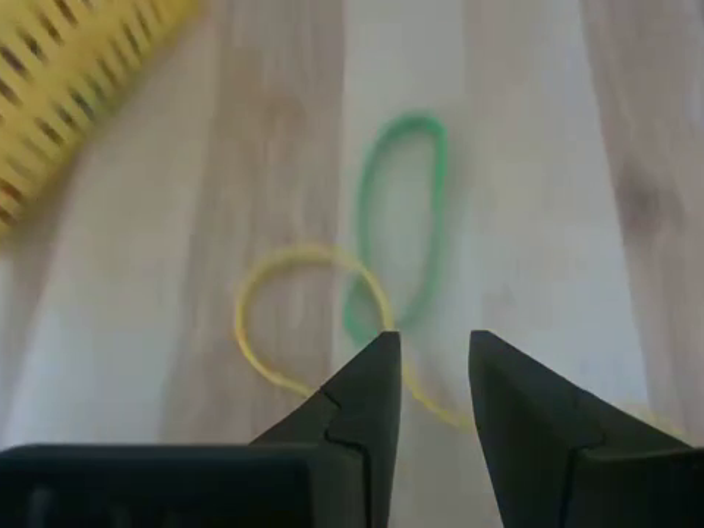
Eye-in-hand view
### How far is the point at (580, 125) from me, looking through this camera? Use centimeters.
~15.2cm

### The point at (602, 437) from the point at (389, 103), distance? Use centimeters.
~13.2cm

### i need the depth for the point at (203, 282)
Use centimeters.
~14.8cm

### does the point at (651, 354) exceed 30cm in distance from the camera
No

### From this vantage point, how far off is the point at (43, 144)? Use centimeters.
~15.3cm

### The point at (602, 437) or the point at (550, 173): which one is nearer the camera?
The point at (602, 437)

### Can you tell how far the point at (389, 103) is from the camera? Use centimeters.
~16.4cm

